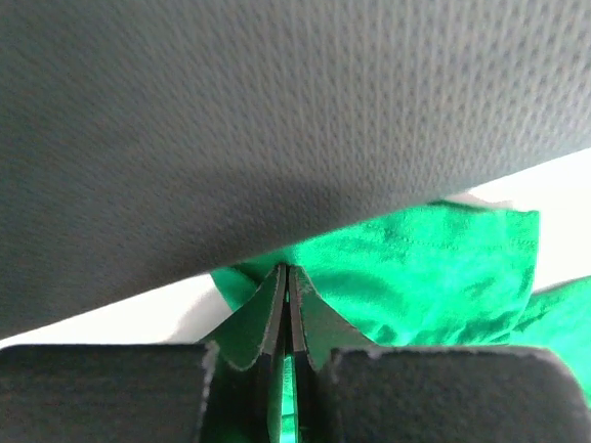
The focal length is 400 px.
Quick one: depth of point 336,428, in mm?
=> 32 millimetres
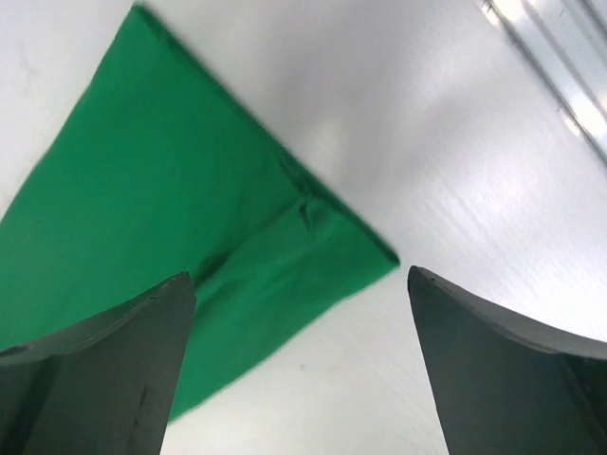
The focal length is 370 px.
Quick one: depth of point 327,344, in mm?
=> 293 millimetres
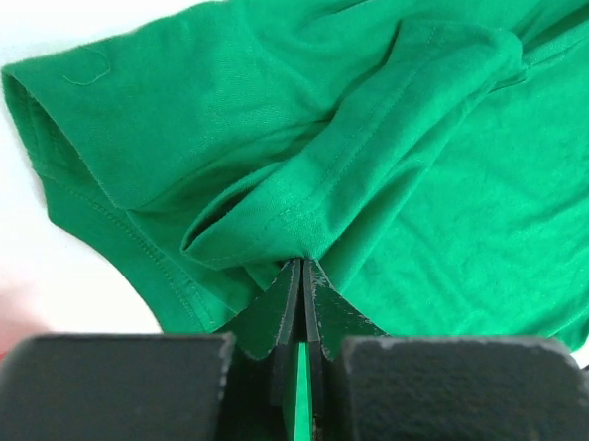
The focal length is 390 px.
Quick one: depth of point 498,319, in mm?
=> 282 millimetres
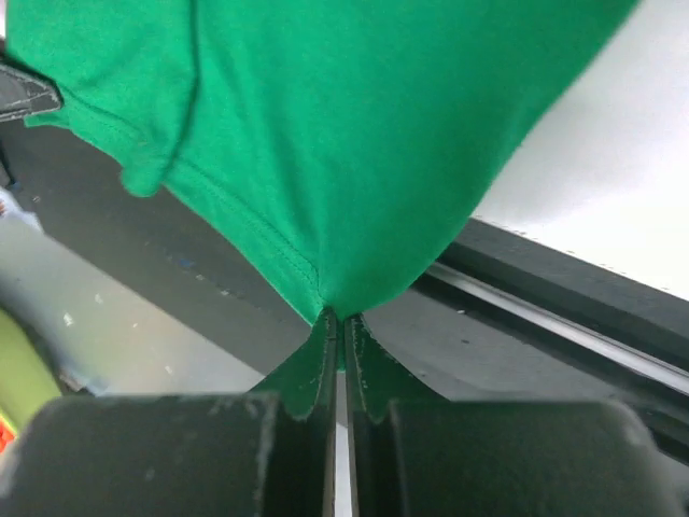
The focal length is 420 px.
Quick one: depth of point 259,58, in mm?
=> 143 millimetres
